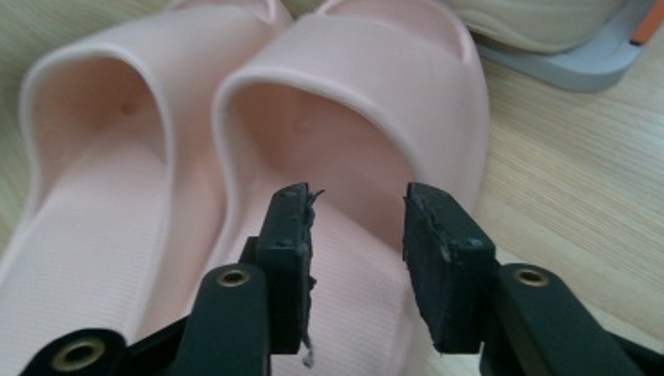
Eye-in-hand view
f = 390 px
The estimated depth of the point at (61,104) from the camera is 20 centimeters.
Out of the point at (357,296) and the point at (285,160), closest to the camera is the point at (357,296).
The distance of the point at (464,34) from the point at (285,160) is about 11 centimeters.
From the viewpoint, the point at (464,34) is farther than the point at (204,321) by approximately 12 centimeters.
